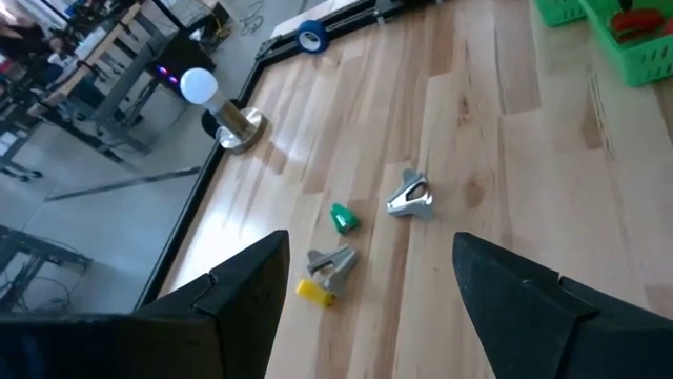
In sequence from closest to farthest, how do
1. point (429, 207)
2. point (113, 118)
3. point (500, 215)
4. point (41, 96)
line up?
point (500, 215)
point (429, 207)
point (41, 96)
point (113, 118)

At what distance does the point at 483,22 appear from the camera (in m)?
0.490

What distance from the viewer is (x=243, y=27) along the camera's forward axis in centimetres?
392.2

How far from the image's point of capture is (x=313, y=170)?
1.659 ft

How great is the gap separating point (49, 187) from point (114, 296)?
7.596ft

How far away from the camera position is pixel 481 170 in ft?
1.181

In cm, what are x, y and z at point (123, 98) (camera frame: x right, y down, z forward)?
(-221.3, -96.7, 346.8)

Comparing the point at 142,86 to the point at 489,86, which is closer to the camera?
the point at 489,86

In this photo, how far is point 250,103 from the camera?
743 millimetres

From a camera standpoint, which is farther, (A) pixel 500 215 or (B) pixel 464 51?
(B) pixel 464 51

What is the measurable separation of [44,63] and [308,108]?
3.883 m

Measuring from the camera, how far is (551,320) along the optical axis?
0.211 ft

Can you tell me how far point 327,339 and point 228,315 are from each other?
307mm

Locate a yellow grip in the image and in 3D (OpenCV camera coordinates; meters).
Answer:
[314, 293], at (-0.025, 0.106, 0.359)

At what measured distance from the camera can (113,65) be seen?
3.376 meters

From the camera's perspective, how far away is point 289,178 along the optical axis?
525 mm

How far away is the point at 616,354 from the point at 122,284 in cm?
280.6

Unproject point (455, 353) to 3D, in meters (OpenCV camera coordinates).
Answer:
(0.096, 0.132, 0.278)
